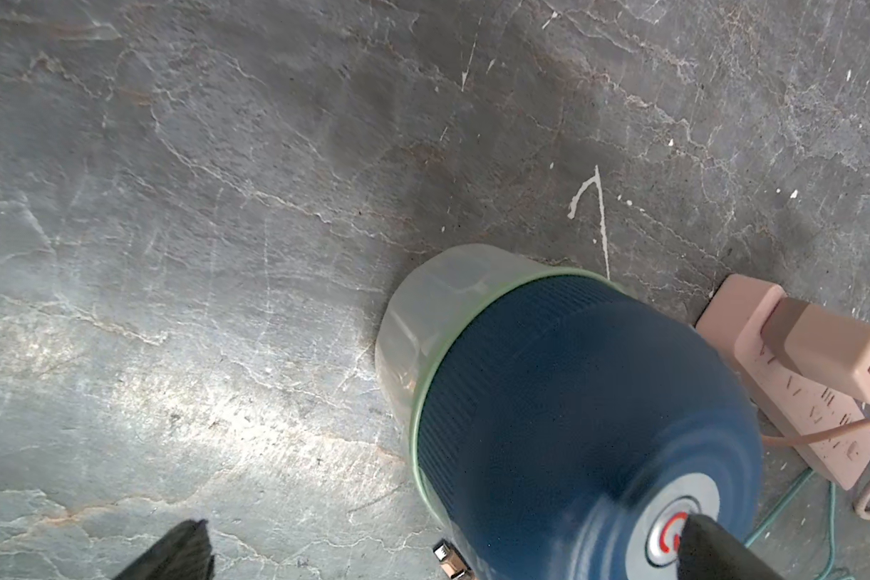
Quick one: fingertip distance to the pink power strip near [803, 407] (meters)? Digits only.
0.30
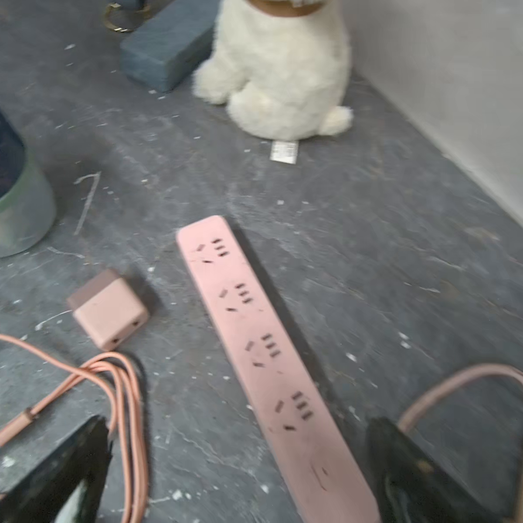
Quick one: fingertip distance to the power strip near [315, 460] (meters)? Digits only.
0.13
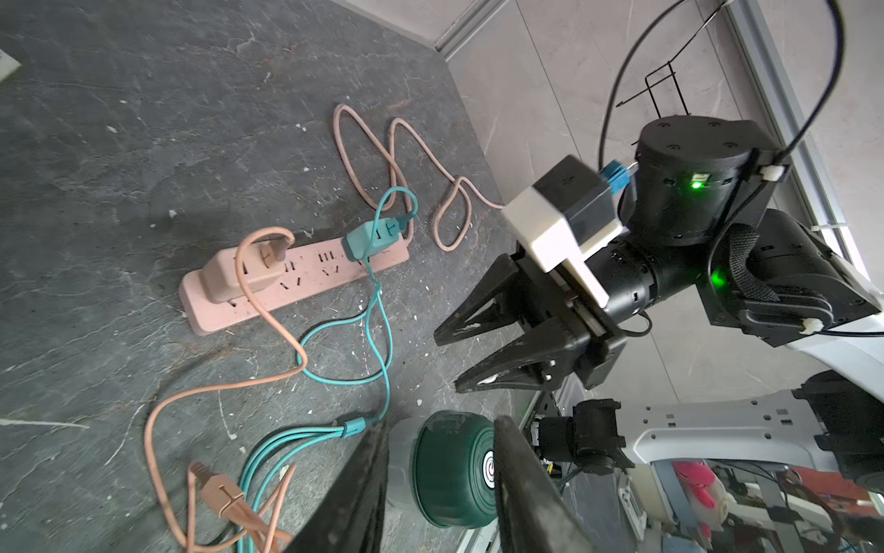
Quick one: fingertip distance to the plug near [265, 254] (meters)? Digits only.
0.18
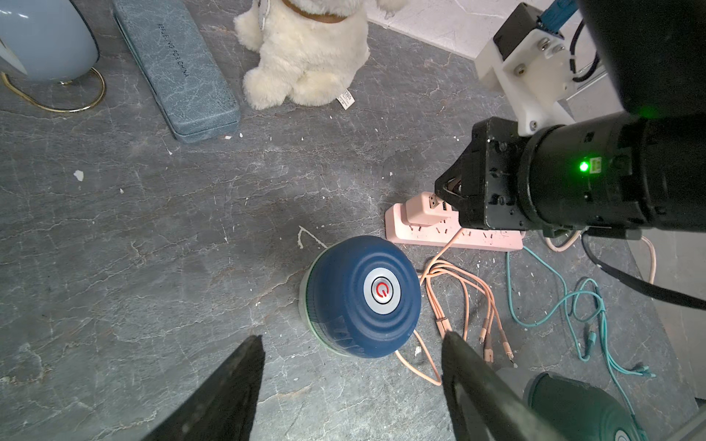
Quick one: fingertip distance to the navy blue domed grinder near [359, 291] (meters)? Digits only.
0.07
